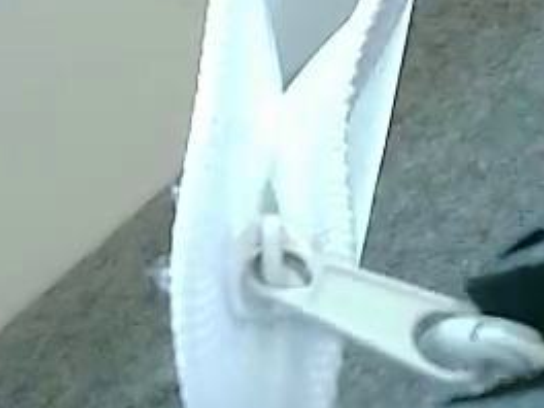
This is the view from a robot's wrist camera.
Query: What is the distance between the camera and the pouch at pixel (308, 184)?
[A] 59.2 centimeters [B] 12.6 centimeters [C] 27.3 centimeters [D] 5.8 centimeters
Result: [B] 12.6 centimeters
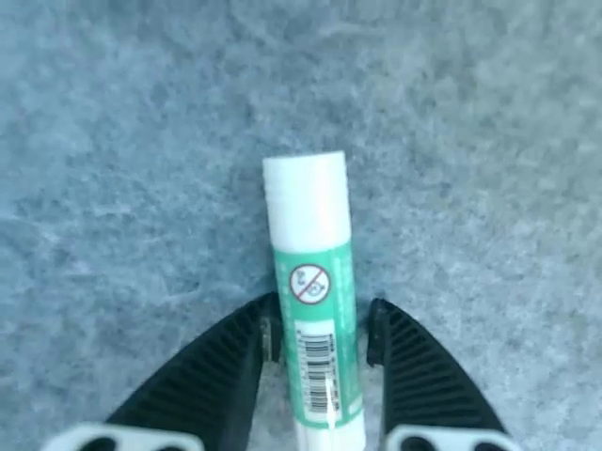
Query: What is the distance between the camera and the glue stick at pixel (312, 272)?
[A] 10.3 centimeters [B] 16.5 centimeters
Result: [A] 10.3 centimeters
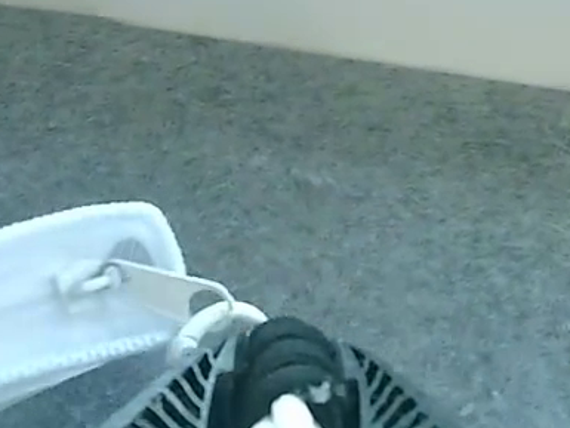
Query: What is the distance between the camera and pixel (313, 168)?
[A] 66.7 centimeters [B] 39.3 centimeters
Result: [B] 39.3 centimeters
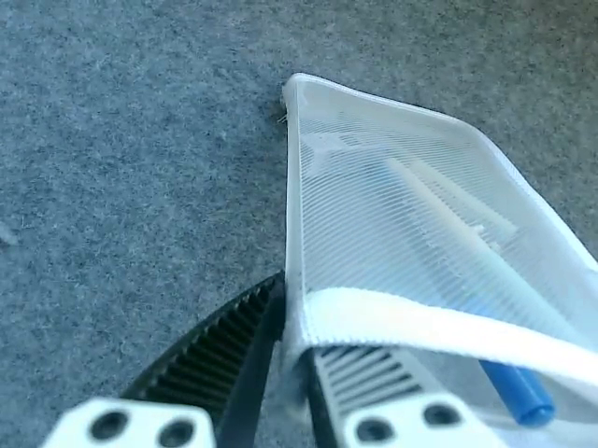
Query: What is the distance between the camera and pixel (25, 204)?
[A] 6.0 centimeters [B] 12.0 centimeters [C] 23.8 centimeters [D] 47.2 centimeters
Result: [C] 23.8 centimeters
